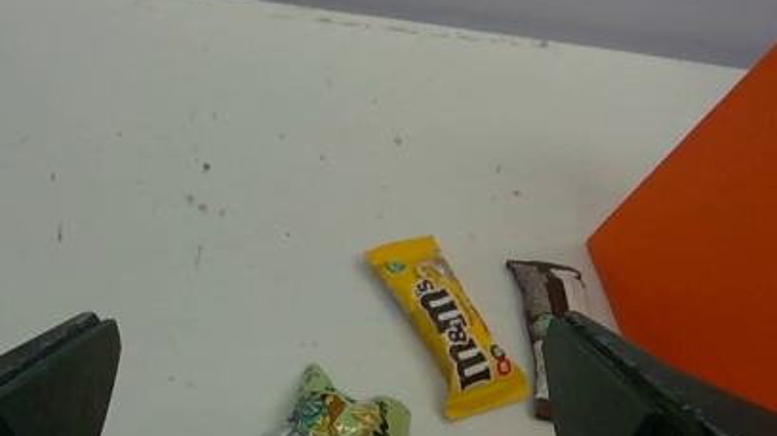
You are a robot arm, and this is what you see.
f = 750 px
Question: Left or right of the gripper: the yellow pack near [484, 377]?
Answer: Right, no doubt.

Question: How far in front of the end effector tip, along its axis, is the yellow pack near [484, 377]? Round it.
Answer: The yellow pack near [484, 377]: 0.18 meters.

